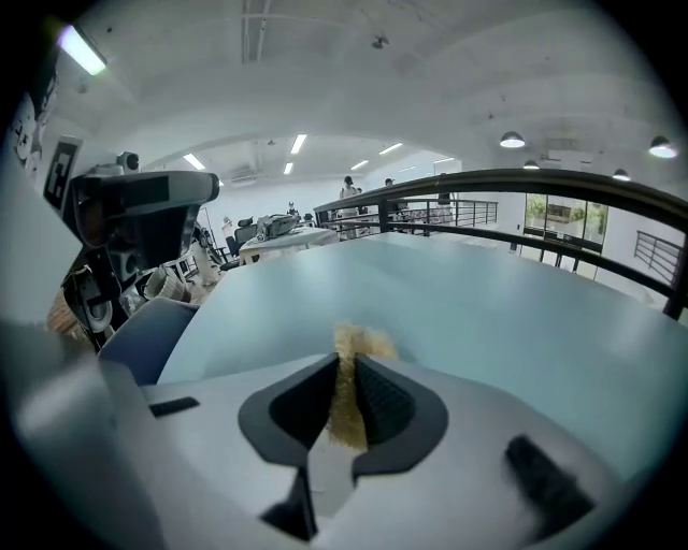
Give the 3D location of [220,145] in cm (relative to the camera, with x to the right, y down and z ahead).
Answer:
(-165.7, -173.8, 152.9)

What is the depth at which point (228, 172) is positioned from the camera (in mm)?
4637

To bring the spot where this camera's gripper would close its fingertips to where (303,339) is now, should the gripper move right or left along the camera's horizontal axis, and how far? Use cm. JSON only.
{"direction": "left", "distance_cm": 4.7}

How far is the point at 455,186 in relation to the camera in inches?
21.06

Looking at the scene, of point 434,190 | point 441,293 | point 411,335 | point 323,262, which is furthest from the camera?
point 434,190

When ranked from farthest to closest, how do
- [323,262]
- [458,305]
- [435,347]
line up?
[323,262] > [458,305] > [435,347]

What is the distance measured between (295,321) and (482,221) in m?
7.17

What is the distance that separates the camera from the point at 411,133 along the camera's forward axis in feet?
7.96

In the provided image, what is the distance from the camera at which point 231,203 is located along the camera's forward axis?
16.650 ft

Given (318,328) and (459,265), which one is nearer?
(318,328)

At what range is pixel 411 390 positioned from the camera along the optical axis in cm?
6.4

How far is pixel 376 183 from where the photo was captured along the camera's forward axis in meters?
5.76

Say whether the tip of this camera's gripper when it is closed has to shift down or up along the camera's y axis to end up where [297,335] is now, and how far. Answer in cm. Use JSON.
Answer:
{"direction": "down", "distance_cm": 3.2}

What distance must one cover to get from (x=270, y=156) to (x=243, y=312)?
6412mm

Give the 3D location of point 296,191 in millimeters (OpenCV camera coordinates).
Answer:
(-1866, -3226, 5811)

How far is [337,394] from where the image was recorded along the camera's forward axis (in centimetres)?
9.5

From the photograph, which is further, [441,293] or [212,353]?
[441,293]

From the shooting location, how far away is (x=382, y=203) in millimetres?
999

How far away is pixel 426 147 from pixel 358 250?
377.3 centimetres

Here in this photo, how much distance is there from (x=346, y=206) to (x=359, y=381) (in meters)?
1.63

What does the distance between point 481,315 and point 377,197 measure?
3.261 feet

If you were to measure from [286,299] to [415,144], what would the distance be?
3814 mm

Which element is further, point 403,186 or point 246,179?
point 246,179

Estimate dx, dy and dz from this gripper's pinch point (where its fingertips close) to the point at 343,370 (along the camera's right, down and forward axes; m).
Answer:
(0.007, 0.012, -0.006)

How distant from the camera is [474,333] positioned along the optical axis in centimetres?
16.5

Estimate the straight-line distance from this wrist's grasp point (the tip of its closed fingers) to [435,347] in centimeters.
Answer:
12.9

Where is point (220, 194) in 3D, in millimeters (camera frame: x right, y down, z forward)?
(-4553, -2946, 4828)
